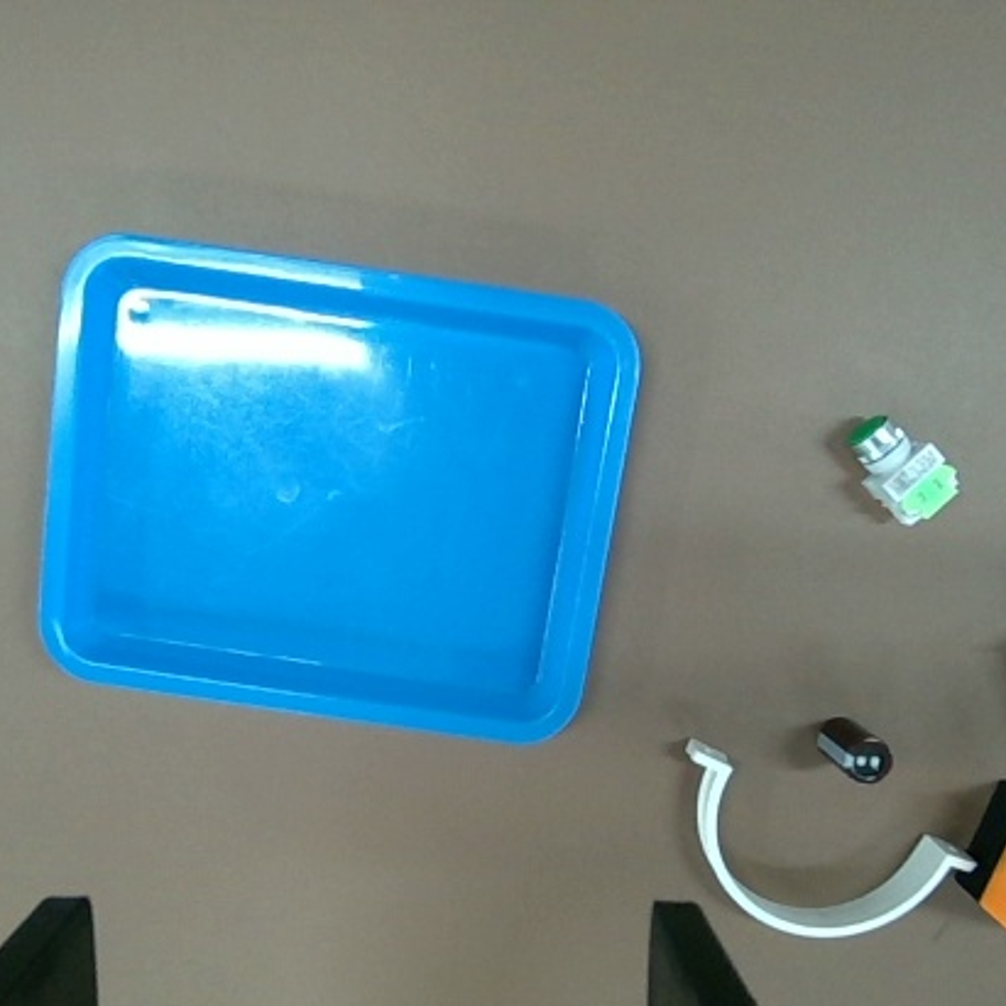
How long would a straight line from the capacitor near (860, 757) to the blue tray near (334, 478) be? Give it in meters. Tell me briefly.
The distance is about 0.357 metres.
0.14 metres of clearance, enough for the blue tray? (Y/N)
N
